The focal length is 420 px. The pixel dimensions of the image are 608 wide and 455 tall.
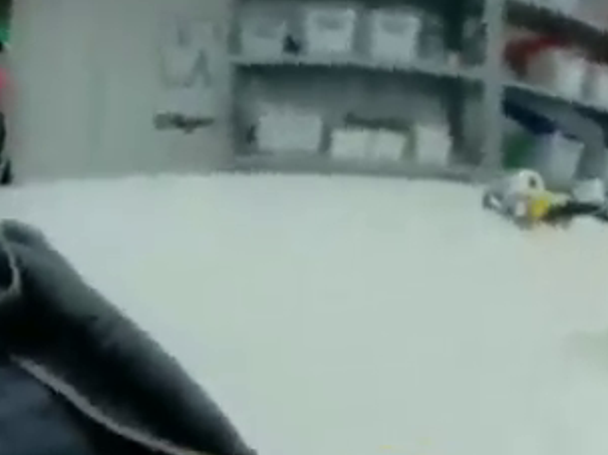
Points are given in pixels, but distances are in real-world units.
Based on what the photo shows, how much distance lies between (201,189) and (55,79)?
8.023ft

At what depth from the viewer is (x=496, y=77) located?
2.15 m

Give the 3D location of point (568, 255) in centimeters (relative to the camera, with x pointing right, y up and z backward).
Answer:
(38.3, -3.0, -53.0)

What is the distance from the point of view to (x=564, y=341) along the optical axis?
29.2 cm

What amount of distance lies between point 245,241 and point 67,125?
2.77 meters

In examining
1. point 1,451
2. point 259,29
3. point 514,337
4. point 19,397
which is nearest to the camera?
point 1,451

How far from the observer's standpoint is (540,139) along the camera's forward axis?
2.63 metres

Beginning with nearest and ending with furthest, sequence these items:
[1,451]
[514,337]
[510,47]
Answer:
[1,451] → [514,337] → [510,47]

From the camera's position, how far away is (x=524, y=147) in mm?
2771

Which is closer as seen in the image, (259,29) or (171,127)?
(259,29)

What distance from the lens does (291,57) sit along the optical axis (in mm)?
2127

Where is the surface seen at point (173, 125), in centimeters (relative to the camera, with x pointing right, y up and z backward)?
(-88.3, 72.1, -278.8)

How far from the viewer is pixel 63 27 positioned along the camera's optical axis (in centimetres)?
246.1

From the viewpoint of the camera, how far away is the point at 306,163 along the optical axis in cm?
247.4

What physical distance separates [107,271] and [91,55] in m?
2.81

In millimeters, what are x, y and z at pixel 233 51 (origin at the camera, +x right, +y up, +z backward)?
(-390, 1034, -2305)

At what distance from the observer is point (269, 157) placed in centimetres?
243.8

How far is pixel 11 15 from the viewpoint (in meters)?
2.33

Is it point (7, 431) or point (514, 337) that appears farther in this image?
point (514, 337)

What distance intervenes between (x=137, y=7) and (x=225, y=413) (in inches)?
120.56

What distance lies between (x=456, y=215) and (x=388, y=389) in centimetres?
57.0

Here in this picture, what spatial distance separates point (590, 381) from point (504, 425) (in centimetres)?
9.5

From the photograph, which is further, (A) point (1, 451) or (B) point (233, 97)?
(B) point (233, 97)
